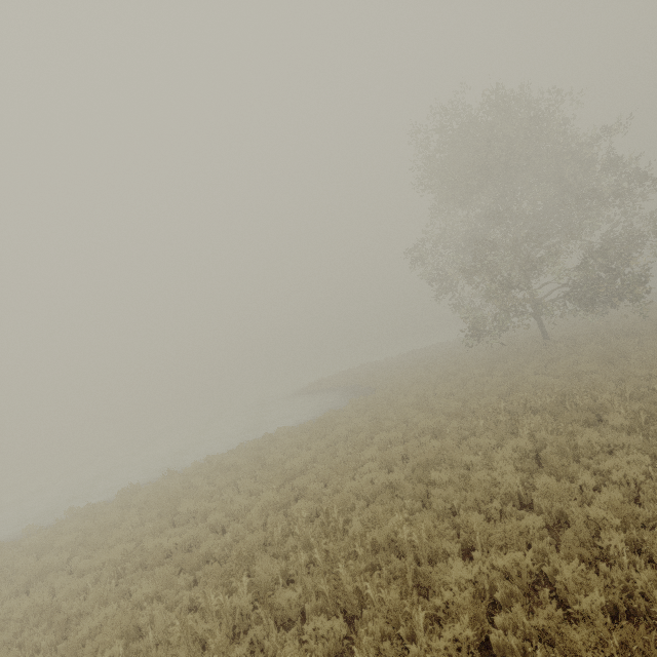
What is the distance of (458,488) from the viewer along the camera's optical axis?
8.55m

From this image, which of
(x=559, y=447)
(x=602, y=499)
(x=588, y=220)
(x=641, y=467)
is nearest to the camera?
(x=602, y=499)

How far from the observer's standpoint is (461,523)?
716 cm

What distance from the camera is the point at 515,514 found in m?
6.79

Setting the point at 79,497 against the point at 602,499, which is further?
the point at 79,497

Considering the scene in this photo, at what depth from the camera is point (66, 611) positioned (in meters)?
7.64

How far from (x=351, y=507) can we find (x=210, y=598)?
13.1 feet

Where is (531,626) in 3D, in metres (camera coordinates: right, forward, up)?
(2.88, 4.67, -4.24)

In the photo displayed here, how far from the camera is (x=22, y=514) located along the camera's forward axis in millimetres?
18109

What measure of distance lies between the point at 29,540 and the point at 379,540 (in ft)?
44.2

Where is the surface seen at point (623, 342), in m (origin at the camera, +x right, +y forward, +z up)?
(15.67, 17.44, -0.74)

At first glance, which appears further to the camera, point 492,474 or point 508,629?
point 492,474

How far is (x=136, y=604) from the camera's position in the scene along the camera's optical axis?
24.1ft

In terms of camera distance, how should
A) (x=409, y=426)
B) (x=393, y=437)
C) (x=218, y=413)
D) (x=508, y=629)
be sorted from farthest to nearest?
(x=218, y=413)
(x=409, y=426)
(x=393, y=437)
(x=508, y=629)

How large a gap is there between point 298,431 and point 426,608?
13.5m

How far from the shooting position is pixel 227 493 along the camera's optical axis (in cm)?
1171

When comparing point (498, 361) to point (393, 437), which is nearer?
point (393, 437)

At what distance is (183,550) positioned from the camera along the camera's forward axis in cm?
911

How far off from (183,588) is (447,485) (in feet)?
22.2

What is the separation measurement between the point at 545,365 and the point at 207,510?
731 inches

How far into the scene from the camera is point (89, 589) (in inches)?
341

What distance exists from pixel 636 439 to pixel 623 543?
13.4ft

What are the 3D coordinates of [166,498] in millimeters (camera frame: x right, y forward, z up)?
(-6198, 12594, -6513)
